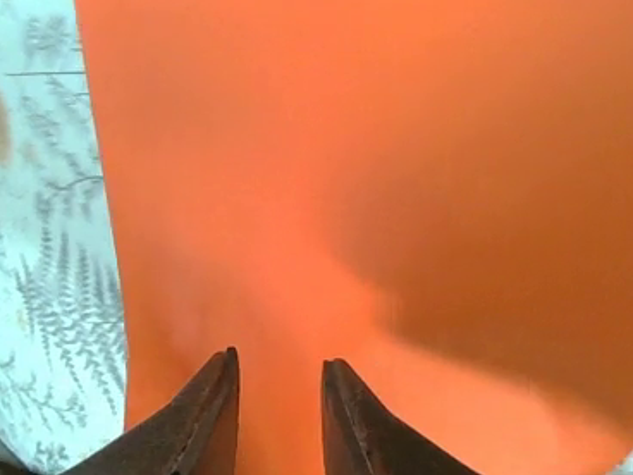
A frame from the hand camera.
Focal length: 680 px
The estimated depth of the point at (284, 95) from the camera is 0.195 m.
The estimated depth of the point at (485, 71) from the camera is 0.151 m.
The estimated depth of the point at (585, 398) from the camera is 0.153 m.
